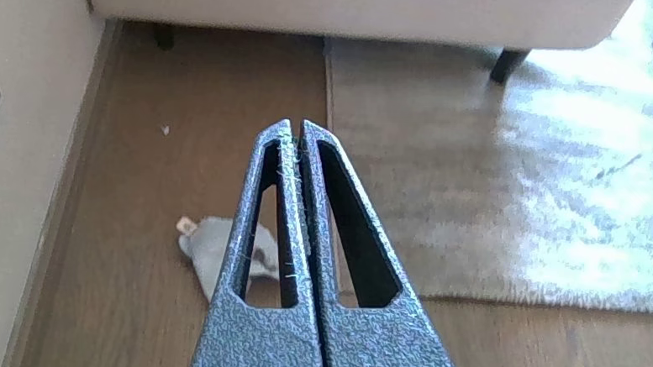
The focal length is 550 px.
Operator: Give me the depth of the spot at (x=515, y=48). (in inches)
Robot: It's roughly 37.6 inches from the lens.
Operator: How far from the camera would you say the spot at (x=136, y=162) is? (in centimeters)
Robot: 87.1 centimeters, roughly.
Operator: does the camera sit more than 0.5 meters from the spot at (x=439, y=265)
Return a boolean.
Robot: True
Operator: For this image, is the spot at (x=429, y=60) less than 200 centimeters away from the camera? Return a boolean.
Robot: True
